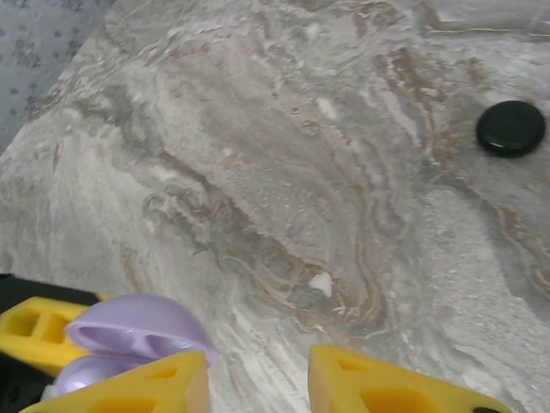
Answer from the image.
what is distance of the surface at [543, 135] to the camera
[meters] 0.329m
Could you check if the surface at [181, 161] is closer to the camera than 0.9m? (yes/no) yes
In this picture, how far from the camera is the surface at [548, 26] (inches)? 14.9in
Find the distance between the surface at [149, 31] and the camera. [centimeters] 58.4cm
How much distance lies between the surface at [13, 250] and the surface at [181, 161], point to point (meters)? 0.254m
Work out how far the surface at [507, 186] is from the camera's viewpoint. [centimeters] 33.8cm
